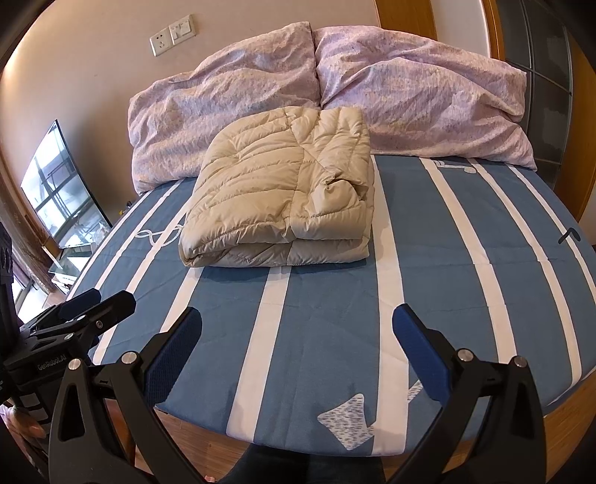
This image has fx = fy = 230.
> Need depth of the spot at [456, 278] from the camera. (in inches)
8.4 inches
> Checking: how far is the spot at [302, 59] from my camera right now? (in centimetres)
42.1 centimetres
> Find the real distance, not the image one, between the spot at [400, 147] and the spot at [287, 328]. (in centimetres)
44.2 centimetres
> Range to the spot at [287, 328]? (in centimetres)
22.2 centimetres
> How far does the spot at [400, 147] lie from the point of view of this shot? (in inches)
17.5 inches
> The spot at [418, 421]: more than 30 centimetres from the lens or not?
no
